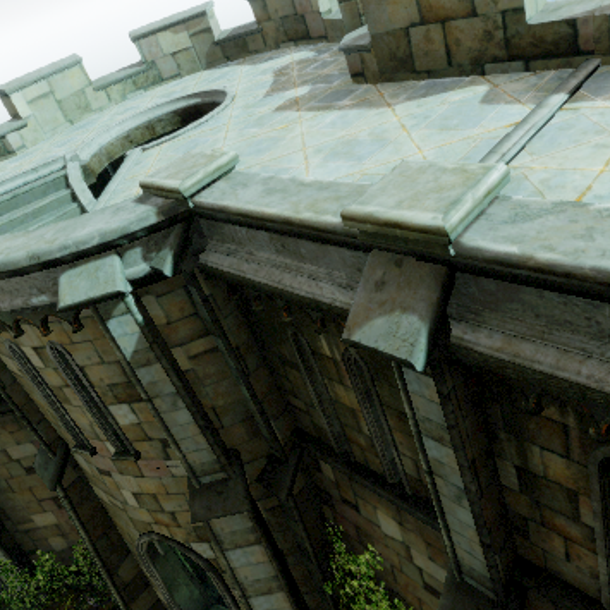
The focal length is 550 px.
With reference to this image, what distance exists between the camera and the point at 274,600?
10.3 m

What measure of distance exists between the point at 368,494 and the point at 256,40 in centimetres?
1088

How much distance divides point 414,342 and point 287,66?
8.93m

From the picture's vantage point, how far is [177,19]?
13.4m

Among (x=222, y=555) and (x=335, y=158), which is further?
(x=222, y=555)

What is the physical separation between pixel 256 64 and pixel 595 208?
417 inches

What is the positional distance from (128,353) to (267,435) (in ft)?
9.02

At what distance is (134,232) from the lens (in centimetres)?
659

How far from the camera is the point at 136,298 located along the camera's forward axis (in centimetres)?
738

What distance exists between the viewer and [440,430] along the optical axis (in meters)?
5.34

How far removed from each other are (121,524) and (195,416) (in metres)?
5.00

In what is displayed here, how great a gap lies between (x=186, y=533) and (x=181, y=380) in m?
3.95

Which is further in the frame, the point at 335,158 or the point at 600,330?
the point at 335,158

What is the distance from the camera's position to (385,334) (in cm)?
443

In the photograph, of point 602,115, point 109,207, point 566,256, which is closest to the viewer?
point 566,256

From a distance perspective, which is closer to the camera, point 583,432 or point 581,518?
point 583,432

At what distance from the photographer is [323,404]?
26.2 ft

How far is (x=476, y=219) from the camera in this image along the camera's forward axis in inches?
162

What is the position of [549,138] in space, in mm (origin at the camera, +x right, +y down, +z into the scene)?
(2266, -1578, 5093)

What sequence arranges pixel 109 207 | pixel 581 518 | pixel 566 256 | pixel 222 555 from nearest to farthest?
1. pixel 566 256
2. pixel 581 518
3. pixel 109 207
4. pixel 222 555

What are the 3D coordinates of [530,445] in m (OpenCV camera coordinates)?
(2.03, 1.24, 5.32)

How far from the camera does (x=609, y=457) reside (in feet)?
15.5

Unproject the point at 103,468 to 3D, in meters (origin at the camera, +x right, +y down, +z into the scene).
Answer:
(-3.69, 2.91, 10.29)
